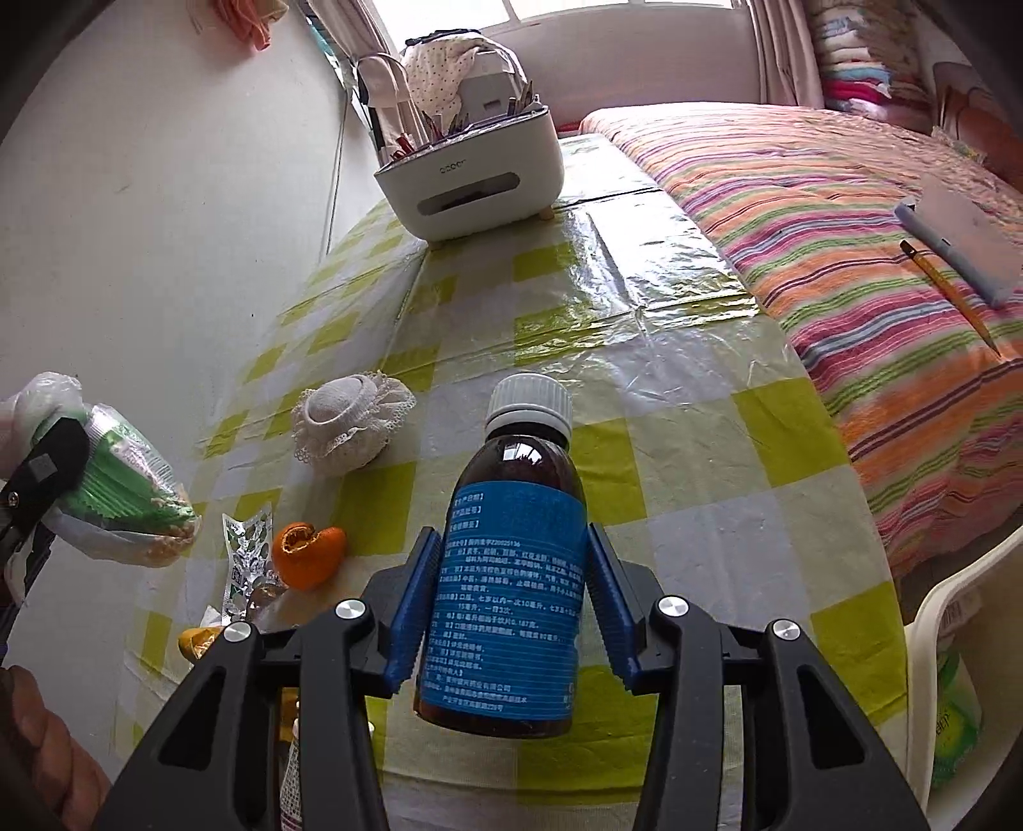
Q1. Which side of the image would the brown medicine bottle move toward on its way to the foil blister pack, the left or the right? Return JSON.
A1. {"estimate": "left"}

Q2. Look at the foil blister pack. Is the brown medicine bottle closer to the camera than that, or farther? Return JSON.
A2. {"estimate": "closer"}

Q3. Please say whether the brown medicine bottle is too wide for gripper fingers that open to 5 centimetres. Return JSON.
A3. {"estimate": false}

